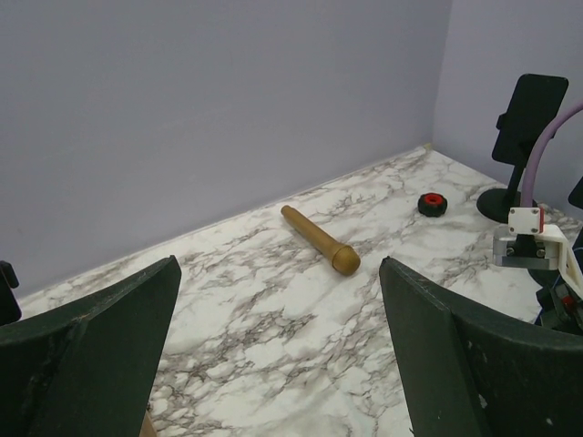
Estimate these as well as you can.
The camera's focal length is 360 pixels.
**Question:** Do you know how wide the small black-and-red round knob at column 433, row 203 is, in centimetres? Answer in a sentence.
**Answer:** The small black-and-red round knob at column 433, row 203 is roughly 5.7 centimetres across.

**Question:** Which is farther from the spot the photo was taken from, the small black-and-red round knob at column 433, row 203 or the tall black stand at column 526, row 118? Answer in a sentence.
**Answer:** Comparing the small black-and-red round knob at column 433, row 203 with the tall black stand at column 526, row 118, the object at greater depth is the small black-and-red round knob.

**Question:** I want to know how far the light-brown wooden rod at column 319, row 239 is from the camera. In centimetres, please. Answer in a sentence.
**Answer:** Relative to the camera, the light-brown wooden rod at column 319, row 239 sits at a depth of 67.1 centimetres.

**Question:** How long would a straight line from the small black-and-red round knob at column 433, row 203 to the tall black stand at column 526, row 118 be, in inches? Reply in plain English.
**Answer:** Straight-line distance, the small black-and-red round knob at column 433, row 203 to the tall black stand at column 526, row 118: 8.7 inches.

